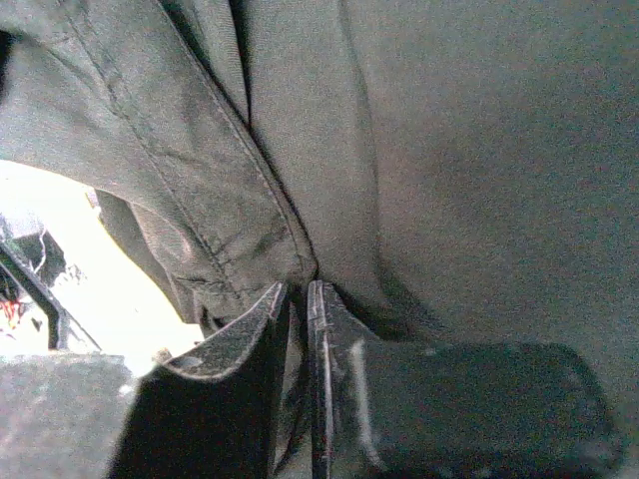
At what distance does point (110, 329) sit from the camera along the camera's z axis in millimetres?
288

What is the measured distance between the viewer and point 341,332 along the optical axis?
0.305 ft

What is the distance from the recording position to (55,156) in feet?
0.54

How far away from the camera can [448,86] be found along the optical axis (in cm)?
10.0

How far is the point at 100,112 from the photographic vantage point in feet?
0.50

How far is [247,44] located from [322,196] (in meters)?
0.06

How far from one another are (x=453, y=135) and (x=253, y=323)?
0.07 m

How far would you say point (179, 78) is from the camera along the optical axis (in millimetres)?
140

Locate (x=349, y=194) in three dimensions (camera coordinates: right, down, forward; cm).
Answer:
(1.0, -1.6, 13.1)

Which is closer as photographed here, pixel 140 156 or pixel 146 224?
pixel 140 156

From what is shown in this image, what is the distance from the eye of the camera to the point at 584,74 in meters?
0.09

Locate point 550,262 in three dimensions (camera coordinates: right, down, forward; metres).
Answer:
(0.064, 0.005, 0.108)

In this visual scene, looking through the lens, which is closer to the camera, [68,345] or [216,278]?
[216,278]

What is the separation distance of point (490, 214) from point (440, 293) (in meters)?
0.03

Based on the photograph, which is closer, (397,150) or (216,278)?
(397,150)

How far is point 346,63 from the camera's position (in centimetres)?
11.3

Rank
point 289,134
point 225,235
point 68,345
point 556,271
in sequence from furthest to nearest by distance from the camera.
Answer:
1. point 68,345
2. point 225,235
3. point 289,134
4. point 556,271

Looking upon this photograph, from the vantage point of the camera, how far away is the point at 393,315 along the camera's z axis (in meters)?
0.14

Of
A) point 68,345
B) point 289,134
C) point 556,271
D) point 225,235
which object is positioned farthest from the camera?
point 68,345

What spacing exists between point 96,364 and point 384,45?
101 mm

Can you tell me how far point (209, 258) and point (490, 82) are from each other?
0.12 m

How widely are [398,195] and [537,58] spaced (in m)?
0.05

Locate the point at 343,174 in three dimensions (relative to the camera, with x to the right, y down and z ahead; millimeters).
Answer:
(8, -23, 128)
